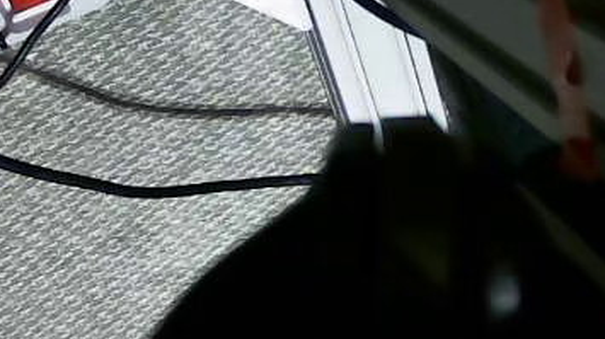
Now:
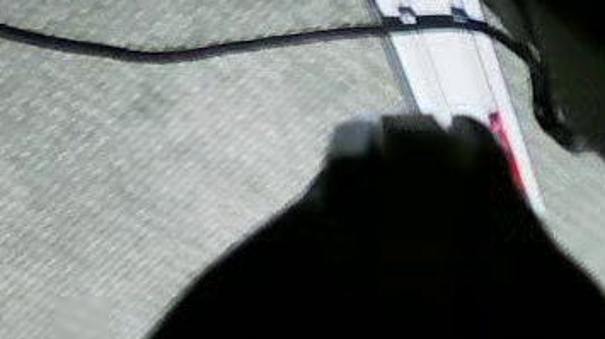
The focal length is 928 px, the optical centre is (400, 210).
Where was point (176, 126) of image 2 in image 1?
[153, 257]
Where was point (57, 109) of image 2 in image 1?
[36, 235]
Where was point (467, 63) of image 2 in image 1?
hidden
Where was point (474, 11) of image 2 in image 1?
hidden
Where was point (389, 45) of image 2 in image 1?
hidden
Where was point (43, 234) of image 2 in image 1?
out of view
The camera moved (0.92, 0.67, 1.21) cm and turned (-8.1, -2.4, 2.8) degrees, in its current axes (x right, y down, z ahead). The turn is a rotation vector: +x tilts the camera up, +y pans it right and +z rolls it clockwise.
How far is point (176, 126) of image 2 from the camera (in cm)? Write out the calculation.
Same point in image 1: (153, 257)
Lens distortion: small
With the camera's turn undone = (153, 257) rotated by (8.1, 2.4, -2.8) degrees = (193, 137)
Parallax in x = 193 − 176 = 17 px
Pixels from centre = 193 − 400 = -207 px
Depth = (focal length × move right − pixels from centre × move ahead) ÷ parallax = (928 × 0.92 − (-207) × 1.21) ÷ 17 = (853.76 − (-250.47)) ÷ 17 = 1104.23 ÷ 17 = 65.0 cm
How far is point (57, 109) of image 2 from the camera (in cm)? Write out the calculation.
Same point in image 1: (36, 235)
Lens distortion: small
With the camera's turn undone = (36, 235) rotated by (8.1, 2.4, -2.8) degrees = (77, 121)
Parallax in x = 77 − 57 = 20 px
Pixels from centre = 77 − 400 = -323 px
Depth = (focal length × move right − pixels from centre × move ahead) ÷ parallax = (928 × 0.92 − (-323) × 1.21) ÷ 20 = (853.76 − (-390.83)) ÷ 20 = 1244.59 ÷ 20 = 62.2 cm
